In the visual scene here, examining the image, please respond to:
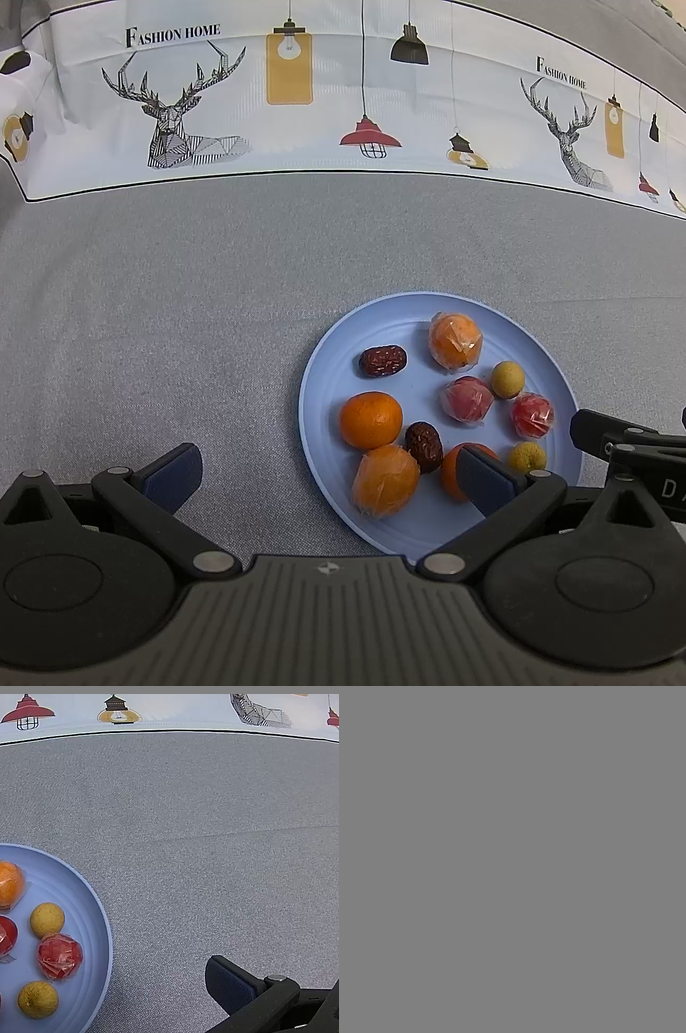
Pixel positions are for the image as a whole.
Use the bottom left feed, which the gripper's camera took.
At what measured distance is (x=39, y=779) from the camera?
1.170 ft

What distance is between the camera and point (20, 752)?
0.387 m

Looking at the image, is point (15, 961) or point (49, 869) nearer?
point (15, 961)

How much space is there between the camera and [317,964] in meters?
0.265

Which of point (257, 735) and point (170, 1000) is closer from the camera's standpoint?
point (170, 1000)

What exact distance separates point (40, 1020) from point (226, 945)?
6.05 inches

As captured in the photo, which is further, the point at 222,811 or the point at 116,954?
the point at 222,811

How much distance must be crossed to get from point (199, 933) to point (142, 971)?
5.7 cm

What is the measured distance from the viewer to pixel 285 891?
0.310 metres

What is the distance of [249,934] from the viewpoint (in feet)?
0.898

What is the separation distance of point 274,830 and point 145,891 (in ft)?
0.562

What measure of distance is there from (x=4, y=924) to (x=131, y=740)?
314 mm

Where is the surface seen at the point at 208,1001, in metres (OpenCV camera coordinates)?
(0.032, 0.099, 0.231)

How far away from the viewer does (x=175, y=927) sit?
0.266 metres

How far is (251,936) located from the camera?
0.273 m

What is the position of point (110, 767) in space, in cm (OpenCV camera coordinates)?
(-6.8, -11.6, 38.9)

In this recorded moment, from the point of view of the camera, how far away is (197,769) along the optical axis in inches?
16.32
